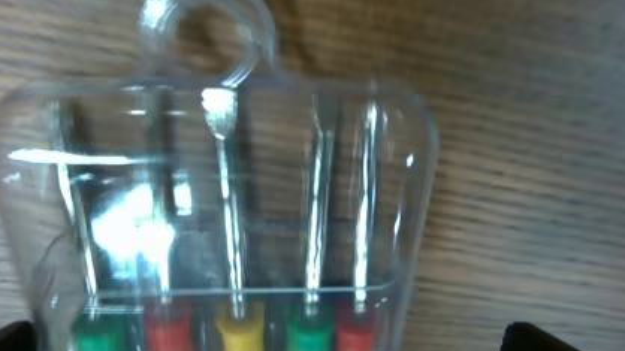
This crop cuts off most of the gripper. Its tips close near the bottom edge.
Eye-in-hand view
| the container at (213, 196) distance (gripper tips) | 3.2 cm |
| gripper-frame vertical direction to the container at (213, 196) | up |
